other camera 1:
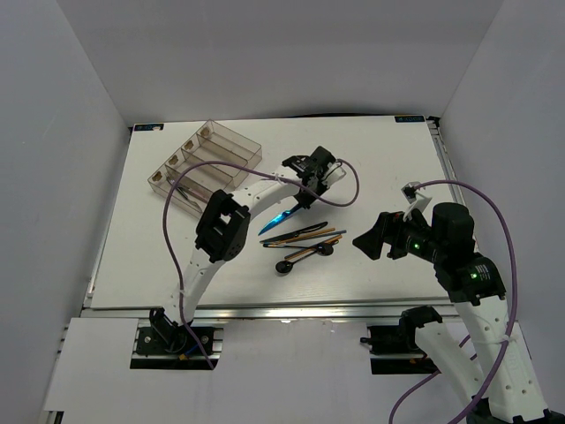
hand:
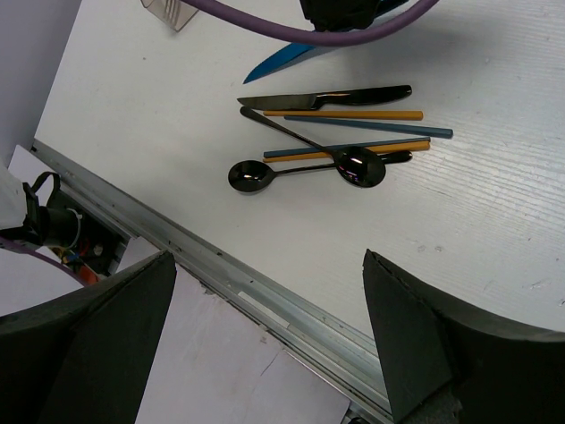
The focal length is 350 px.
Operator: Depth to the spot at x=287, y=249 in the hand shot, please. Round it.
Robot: About 40 cm.
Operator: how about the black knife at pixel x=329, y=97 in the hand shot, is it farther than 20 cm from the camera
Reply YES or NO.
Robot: YES.
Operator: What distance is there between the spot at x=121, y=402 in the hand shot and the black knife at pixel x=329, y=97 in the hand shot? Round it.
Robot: About 36 cm.
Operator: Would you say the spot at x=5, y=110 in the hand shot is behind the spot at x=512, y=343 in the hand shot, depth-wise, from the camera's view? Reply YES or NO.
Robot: YES.
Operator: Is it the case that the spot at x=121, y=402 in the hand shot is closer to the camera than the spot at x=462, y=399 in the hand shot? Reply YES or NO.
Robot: NO.
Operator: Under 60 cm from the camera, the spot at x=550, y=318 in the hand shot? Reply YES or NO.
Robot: YES.
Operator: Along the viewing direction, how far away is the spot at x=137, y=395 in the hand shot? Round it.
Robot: About 11 cm.
